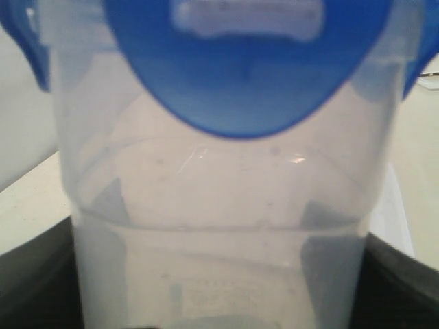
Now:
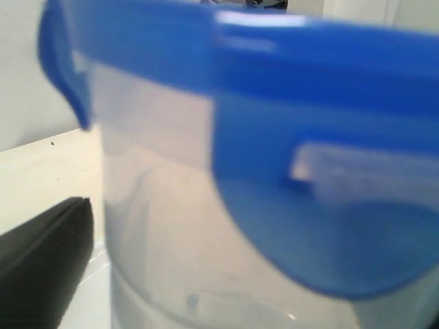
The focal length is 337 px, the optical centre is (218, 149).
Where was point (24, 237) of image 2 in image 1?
on the gripper
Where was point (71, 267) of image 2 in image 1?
on the gripper
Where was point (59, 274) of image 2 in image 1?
on the gripper
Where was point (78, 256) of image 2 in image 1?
on the gripper
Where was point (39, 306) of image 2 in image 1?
on the gripper
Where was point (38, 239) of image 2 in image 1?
on the gripper
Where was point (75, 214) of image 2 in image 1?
on the gripper
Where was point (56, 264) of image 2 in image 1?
on the gripper
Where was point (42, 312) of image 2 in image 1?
on the gripper
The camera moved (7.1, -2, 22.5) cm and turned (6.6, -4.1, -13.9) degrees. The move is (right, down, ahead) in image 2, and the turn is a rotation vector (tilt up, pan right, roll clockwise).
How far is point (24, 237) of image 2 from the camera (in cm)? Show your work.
Same point in image 1: it moves with the camera, so can't triangulate
Estimated depth ≈ 8.4 cm
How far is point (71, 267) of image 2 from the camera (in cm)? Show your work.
Same point in image 1: it moves with the camera, so can't triangulate
Estimated depth ≈ 10.4 cm
